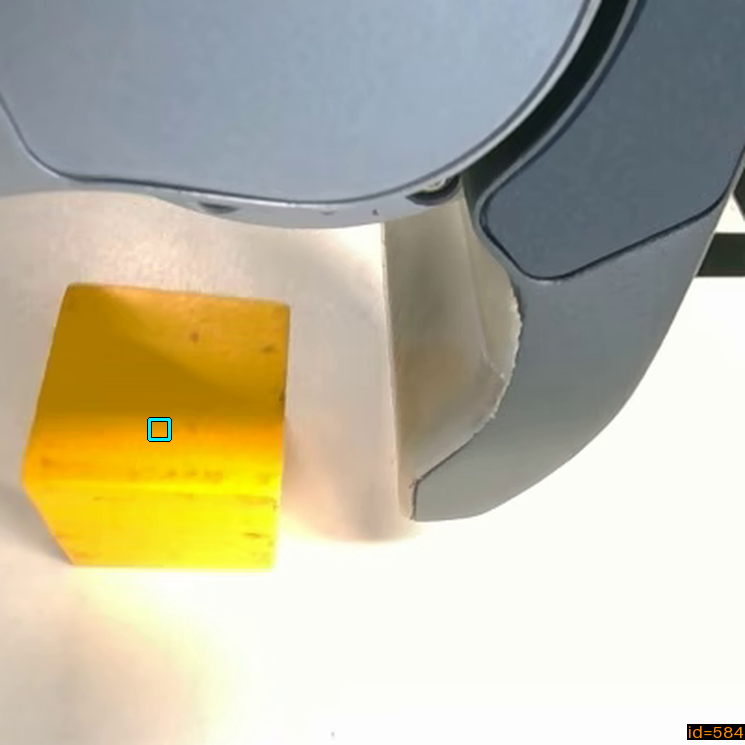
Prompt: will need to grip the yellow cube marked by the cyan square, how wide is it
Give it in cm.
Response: 4.0 centimeters.

